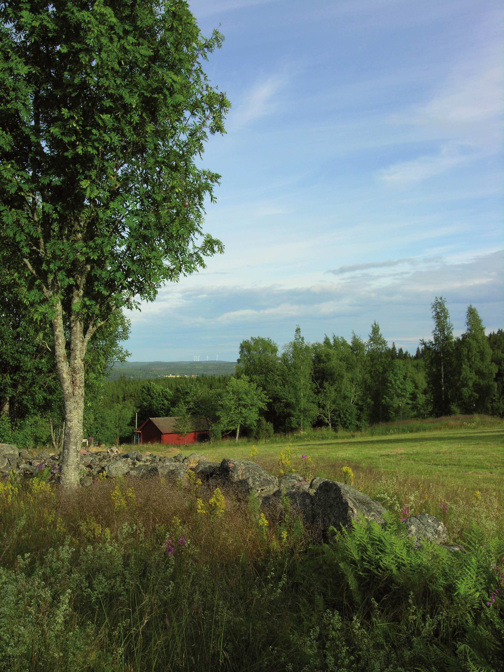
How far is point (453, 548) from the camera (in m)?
4.273
